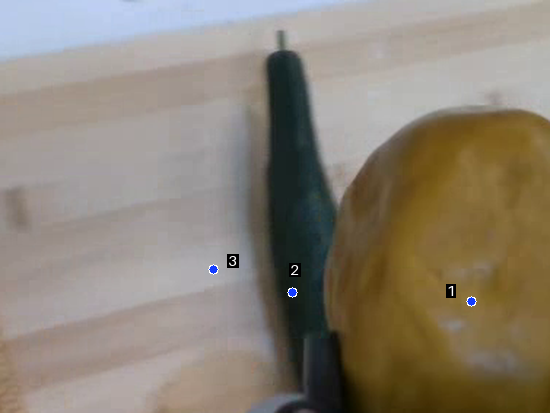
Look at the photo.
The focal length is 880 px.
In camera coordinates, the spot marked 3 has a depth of 40.5 cm.
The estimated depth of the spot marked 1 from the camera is 15.6 cm.
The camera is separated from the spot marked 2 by 37.9 cm.
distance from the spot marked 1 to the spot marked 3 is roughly 25.7 cm
